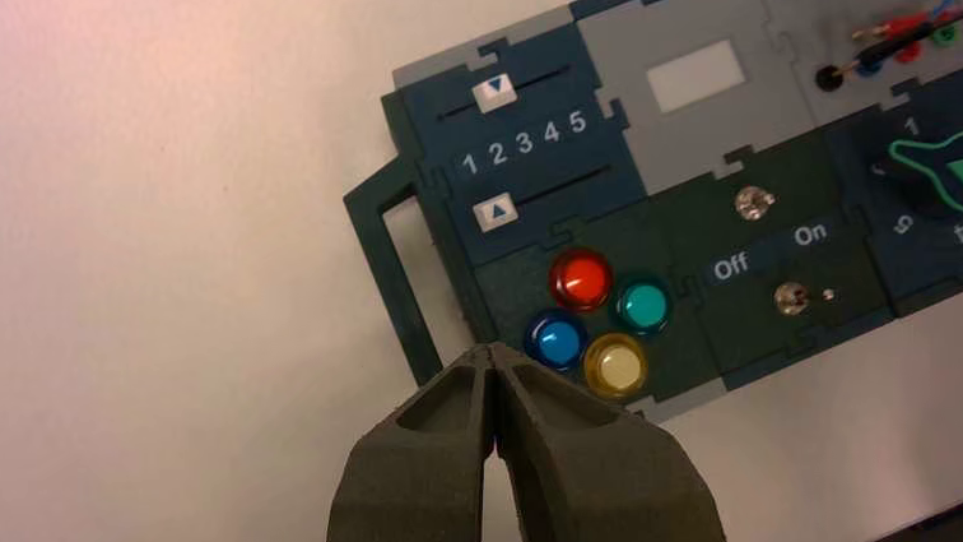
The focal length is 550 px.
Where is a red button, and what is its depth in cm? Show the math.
Position in the image: (580, 277)
Edge pixels: (550, 279), (612, 279)
Span in the image = 612 - 550 = 62 px
True span ≈ 3.0 cm
Distance from the camera = focal length × true span / span in the image = 550 × 3.0 / 62 = 26.6 cm
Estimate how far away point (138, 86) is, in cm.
36.0
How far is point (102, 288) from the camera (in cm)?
35.6
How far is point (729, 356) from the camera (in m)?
0.283
